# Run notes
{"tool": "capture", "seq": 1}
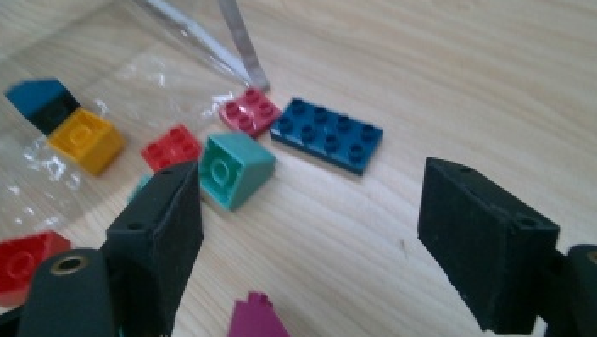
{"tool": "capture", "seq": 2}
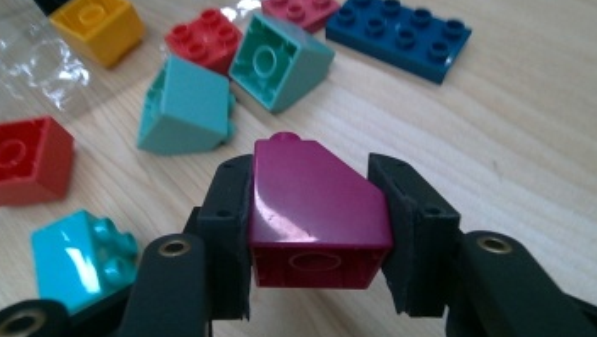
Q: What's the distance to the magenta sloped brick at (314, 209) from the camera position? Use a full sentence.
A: From where the picture was taken, the magenta sloped brick at (314, 209) is about 8.7cm away.
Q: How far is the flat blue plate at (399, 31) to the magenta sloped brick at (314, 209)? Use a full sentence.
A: The real-world distance between the flat blue plate at (399, 31) and the magenta sloped brick at (314, 209) is approximately 12.1cm.
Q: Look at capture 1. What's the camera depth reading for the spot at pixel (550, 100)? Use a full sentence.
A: The spot at pixel (550, 100) lies at roughly 23.7cm from the camera.
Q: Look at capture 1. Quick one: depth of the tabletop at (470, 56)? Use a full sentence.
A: Relative to the camera, the tabletop at (470, 56) sits at a depth of 26.1cm.
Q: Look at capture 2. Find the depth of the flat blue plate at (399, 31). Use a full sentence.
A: The depth at the flat blue plate at (399, 31) is 17.3cm.
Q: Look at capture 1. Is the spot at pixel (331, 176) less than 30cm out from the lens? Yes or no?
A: Yes
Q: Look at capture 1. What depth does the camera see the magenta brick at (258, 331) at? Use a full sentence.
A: Along the camera's viewing axis, the magenta brick at (258, 331) is 15.1cm out.
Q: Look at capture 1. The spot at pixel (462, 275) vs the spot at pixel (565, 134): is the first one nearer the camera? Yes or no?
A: Yes
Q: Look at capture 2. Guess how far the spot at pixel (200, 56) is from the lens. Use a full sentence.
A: The camera is separated from the spot at pixel (200, 56) by 16.3cm.
